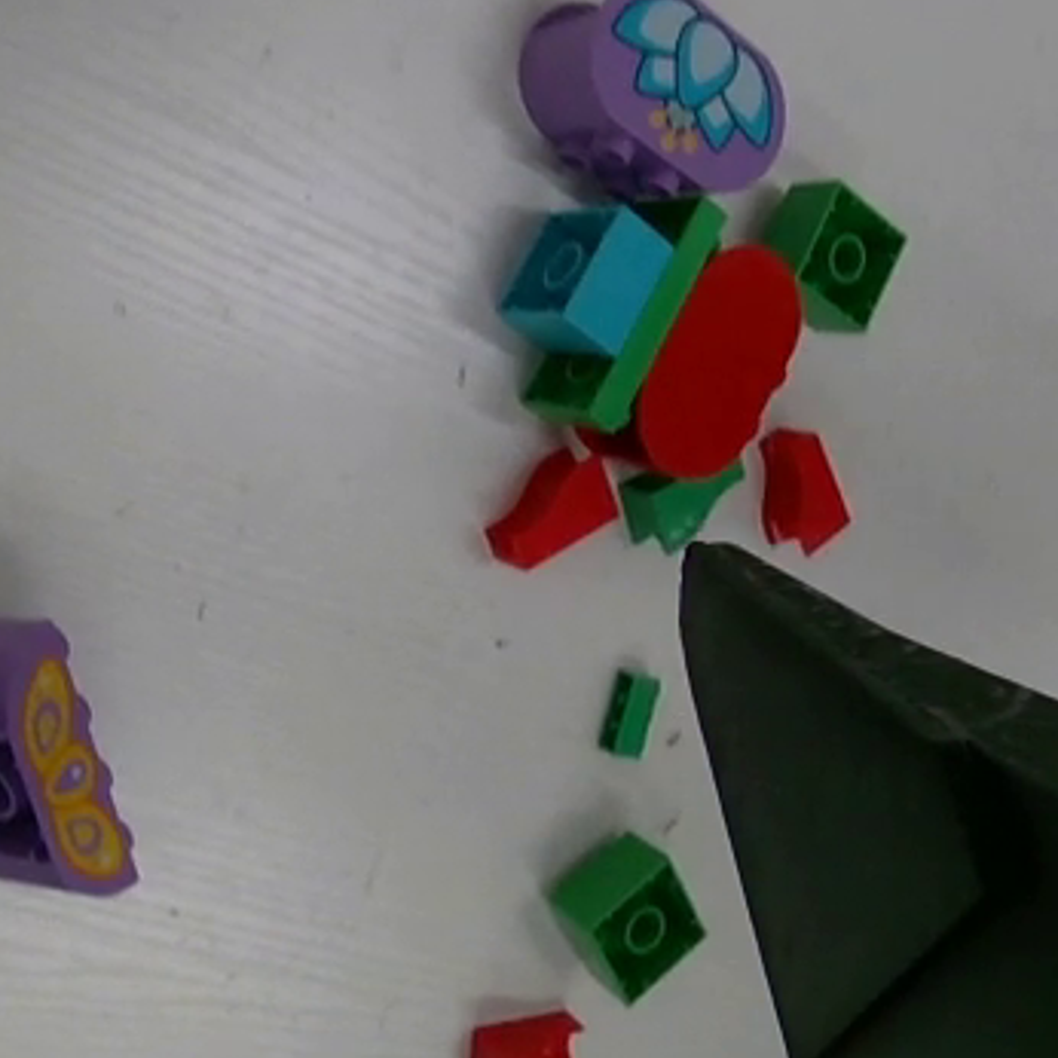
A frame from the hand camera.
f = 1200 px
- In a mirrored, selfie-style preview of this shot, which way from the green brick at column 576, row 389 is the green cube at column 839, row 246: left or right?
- Left.
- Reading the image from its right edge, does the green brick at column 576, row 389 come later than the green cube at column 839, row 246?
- Yes.
